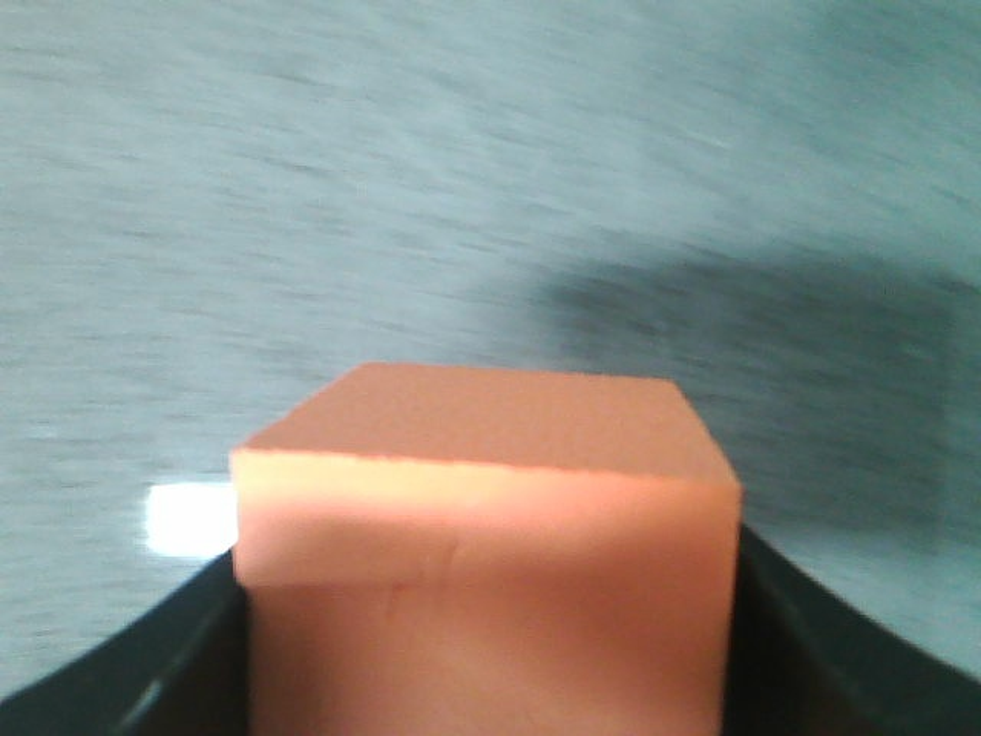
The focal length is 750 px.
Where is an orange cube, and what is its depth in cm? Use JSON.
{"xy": [482, 551], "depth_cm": 8.1}
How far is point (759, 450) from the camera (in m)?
0.197
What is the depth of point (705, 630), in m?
0.077
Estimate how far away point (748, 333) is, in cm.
19.8
